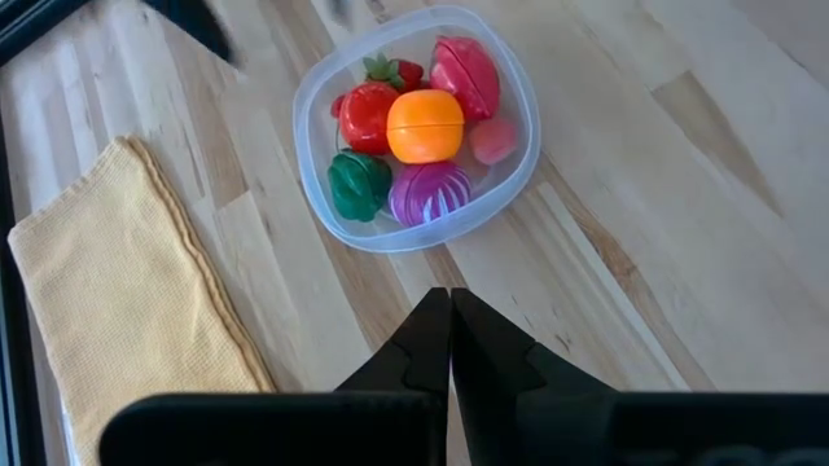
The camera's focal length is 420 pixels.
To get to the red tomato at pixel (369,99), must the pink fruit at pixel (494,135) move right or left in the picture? left
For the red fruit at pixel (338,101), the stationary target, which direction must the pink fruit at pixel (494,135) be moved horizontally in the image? left
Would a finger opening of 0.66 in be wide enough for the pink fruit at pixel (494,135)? nope
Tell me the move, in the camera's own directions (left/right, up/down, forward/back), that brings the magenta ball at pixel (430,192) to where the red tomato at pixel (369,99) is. left by 2 in / up by 3 in / forward by 1 in
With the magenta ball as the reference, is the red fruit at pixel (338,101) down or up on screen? up
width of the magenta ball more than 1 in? yep
